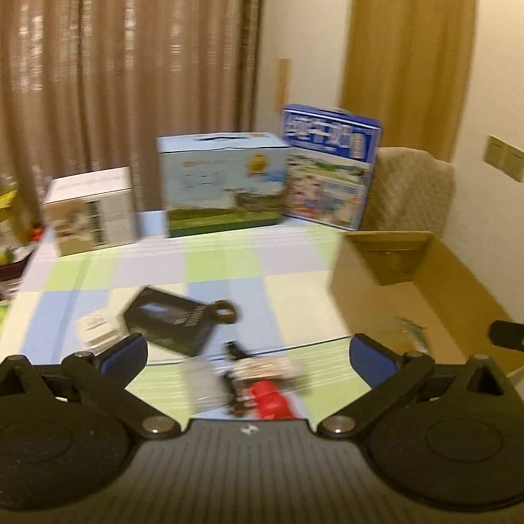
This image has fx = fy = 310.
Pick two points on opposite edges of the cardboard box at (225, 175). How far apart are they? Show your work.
True size ≈ 22.2 cm
Edges: (221, 133), (232, 229)
Size in pixels = √((232 − 221)² + (229 − 133)²) = 97 px
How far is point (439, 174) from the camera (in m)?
0.841
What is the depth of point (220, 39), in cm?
115.4
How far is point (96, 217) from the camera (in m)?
0.572
